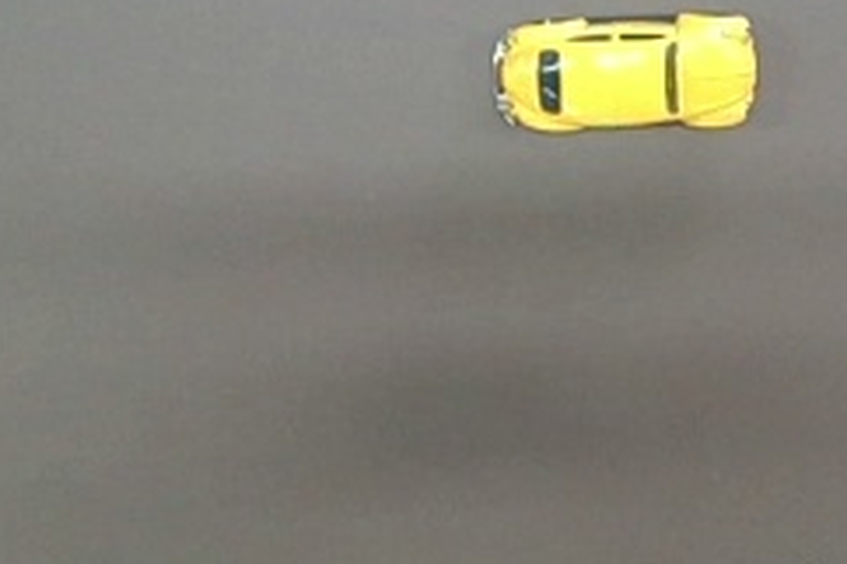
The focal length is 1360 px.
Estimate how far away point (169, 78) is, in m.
0.576
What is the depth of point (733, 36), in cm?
56.3
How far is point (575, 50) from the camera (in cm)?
55.4
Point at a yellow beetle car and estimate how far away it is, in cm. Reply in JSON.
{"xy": [659, 68], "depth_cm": 55.4}
